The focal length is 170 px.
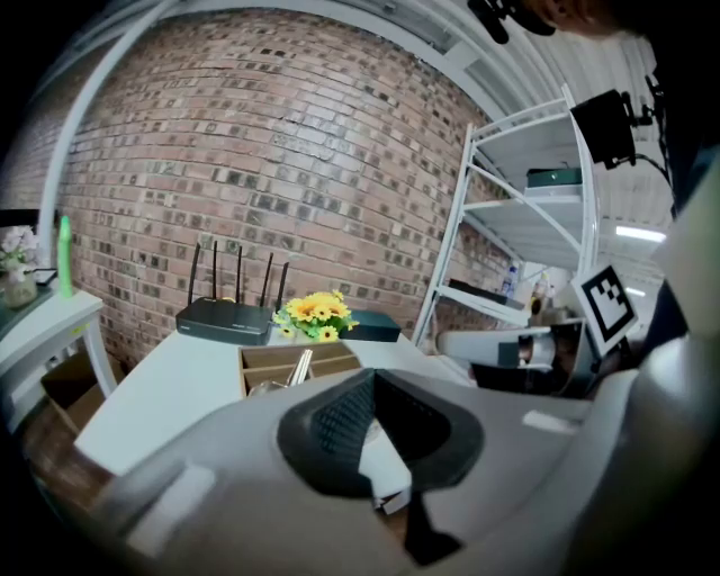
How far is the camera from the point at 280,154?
1.552 ft

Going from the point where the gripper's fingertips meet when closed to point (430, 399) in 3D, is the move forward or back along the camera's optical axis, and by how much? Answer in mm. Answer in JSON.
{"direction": "back", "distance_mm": 46}

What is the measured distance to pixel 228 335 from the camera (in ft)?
1.104

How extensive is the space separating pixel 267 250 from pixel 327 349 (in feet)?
1.447

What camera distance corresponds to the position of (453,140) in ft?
2.228

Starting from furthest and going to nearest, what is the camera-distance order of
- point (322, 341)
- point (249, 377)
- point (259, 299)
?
point (259, 299) > point (322, 341) > point (249, 377)

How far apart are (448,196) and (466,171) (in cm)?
16.4

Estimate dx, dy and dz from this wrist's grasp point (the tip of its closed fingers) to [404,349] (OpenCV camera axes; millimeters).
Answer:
(136, 181, 494)

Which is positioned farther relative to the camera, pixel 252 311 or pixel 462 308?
pixel 462 308

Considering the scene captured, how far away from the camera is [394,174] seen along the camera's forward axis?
24.84 inches

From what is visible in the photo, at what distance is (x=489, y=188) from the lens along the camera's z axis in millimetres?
836

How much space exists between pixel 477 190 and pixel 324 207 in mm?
875

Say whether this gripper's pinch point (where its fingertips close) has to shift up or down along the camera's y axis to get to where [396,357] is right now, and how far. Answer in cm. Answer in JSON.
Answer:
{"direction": "down", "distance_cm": 18.2}

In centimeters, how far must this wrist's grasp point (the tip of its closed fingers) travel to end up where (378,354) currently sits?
44.9

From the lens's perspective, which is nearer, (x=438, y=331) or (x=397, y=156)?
(x=397, y=156)

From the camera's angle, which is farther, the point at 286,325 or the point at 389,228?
the point at 389,228

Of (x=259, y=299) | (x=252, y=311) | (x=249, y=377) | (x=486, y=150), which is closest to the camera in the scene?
(x=249, y=377)

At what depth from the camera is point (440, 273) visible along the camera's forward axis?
762mm

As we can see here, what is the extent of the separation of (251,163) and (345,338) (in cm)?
69.8

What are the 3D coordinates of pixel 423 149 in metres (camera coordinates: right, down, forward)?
(0.270, -0.645, 0.641)

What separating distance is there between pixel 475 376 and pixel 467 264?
3.074 feet

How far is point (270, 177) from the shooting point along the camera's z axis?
1.589 ft

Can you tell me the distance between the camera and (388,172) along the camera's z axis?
0.621 m

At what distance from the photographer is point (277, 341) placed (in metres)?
0.428

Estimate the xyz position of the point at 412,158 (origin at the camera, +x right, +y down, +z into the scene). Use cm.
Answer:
(20.7, -57.6, 63.6)

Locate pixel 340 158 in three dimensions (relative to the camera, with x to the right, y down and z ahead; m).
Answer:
(-0.096, -0.487, 0.546)

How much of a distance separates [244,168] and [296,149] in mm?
195
